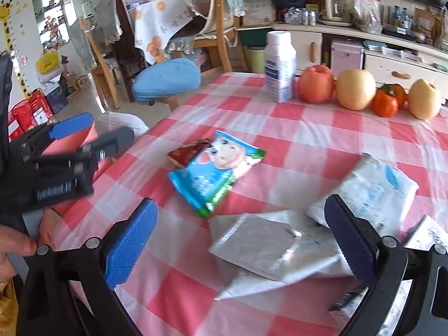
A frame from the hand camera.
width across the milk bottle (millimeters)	59
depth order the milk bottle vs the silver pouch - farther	milk bottle
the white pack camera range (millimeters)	193
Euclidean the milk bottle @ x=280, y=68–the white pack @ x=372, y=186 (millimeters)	255
